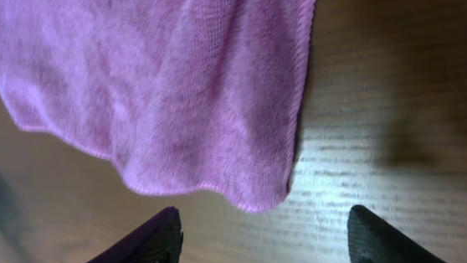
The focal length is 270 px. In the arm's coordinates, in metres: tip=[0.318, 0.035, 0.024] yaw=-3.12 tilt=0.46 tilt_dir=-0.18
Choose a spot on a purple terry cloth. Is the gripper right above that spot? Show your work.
Purple terry cloth: pixel (151, 65)
Where the gripper would land: (297, 177)
Offset right in the picture ≈ -0.083 m
Offset up in the picture ≈ 0.047 m
Picture right, in the arm's axes = (cos(yaw), sin(yaw)) = (cos(-3.12), sin(-3.12)) = (-1.000, -0.022)
Picture up, in the arm's axes = (-sin(yaw), cos(yaw)) = (0.022, -1.000)
Move = offset right · picture right + offset up · picture up = -0.083 · (-1.000, -0.022) + 0.047 · (0.022, -1.000) = (0.084, -0.045) m
Target = tip + move = (0.318, 0.035) + (0.084, -0.045) = (0.402, -0.010) m
Distance to move = √(0.084² + (-0.045)²) = 0.095 m
Lined up (within 0.02 m)? 0.095 ≥ 0.02, so no
